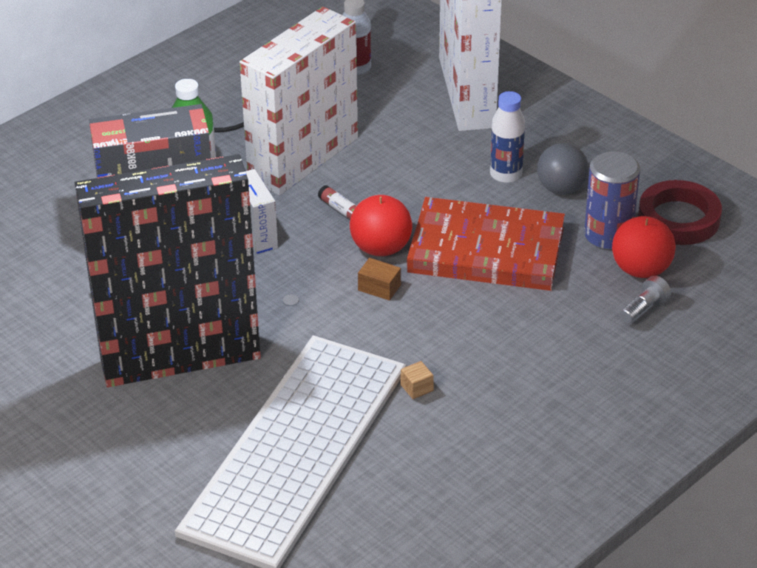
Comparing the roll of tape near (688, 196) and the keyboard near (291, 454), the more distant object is the roll of tape.
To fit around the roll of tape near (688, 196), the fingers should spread 0.4 feet.
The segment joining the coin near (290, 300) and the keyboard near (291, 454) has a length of 1.0 feet.
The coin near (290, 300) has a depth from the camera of 8.0 feet.
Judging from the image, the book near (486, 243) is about 0.6 feet long.
